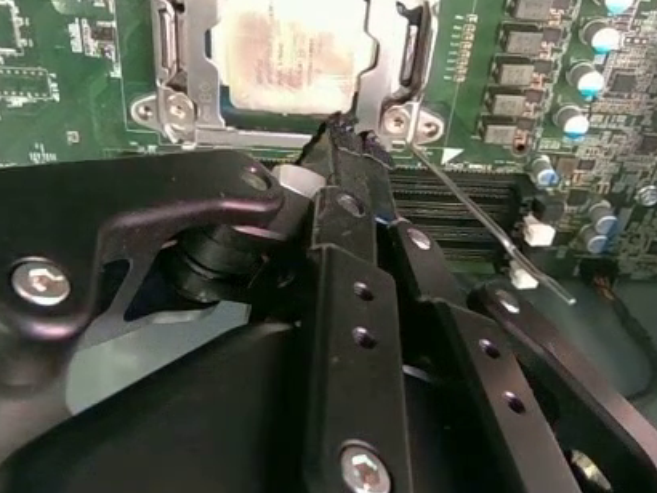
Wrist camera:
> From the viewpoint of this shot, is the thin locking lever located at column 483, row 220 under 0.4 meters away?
yes
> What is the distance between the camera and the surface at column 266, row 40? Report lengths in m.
approximately 0.18 meters
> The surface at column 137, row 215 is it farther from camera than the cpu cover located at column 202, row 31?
no
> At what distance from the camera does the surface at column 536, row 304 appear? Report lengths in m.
approximately 0.24 meters
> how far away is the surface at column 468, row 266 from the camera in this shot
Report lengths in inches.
approximately 10 inches
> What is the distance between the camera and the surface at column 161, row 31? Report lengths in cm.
approximately 18 centimeters
